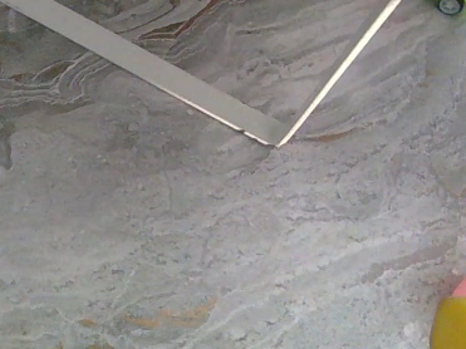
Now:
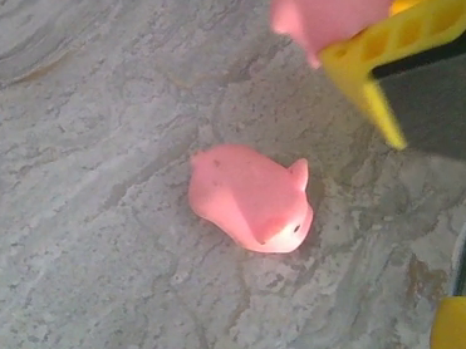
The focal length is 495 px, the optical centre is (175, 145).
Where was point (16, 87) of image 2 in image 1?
[307, 143]
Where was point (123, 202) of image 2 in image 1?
[379, 282]
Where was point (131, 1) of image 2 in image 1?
[418, 99]
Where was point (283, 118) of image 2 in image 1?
out of view
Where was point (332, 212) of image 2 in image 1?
out of view
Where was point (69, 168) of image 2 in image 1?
[338, 233]
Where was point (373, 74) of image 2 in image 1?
out of view
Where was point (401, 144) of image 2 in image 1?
out of view
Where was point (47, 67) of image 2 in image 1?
[336, 134]
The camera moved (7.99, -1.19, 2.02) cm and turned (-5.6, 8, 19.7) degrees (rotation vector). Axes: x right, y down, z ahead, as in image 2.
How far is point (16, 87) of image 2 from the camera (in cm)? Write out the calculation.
Match in image 1: (307, 143)
Lens distortion: small
Without the rotation = (307, 143) rotated by (5.6, -8, -19.7) degrees = (221, 64)
Shift in x = 221 - 16 = 205 px
Pixels from centre = 221 - 175 = 46 px
Depth = (focal length * move right - pixels from centre * move ahead) / shift = (495 * 7.99 - 46 * 2.02) / 205 = (3955.05 - 92.92) / 205 = 3862.13 / 205 = 18.8 cm
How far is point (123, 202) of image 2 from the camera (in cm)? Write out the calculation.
Match in image 1: (379, 282)
Lens distortion: small
Without the rotation = (379, 282) rotated by (5.6, -8, -19.7) degrees = (324, 167)
Shift in x = 324 - 123 = 201 px
Pixels from centre = 324 - 175 = 149 px
Depth = (focal length * move right - pixels from centre * move ahead) / shift = (495 * 7.99 - 149 * 2.02) / 201 = (3955.05 - 300.98) / 201 = 3654.07 / 201 = 18.2 cm
